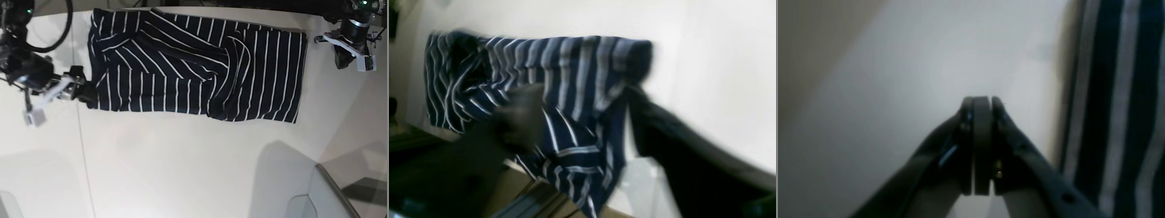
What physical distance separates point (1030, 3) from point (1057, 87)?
8.0cm

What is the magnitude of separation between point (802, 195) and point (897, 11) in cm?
17.9

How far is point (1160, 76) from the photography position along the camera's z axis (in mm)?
168

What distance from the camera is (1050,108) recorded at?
0.582 ft

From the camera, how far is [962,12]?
8.30 inches

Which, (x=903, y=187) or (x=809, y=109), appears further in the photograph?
(x=809, y=109)

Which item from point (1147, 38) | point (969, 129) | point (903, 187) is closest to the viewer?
point (903, 187)

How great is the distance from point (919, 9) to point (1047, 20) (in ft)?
0.379

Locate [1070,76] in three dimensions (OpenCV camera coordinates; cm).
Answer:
(7.8, -2.6, 18.1)

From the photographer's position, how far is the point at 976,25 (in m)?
0.205

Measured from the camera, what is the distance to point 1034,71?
0.612ft

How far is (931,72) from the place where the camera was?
0.654 feet

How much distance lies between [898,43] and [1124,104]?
19.2 cm

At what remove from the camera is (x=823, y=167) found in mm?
191

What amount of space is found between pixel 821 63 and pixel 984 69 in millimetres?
149

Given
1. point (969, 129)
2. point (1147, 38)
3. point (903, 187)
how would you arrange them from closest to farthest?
1. point (903, 187)
2. point (969, 129)
3. point (1147, 38)

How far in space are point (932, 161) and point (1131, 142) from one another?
0.502 ft

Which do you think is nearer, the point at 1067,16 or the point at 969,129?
the point at 969,129

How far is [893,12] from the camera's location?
0.726ft

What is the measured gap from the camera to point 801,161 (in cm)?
19.5

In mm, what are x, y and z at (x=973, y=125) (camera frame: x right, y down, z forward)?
(1, 7, 99)

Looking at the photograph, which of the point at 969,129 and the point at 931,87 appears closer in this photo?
the point at 969,129

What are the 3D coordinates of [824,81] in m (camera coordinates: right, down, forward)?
(-0.130, -0.024, 0.211)
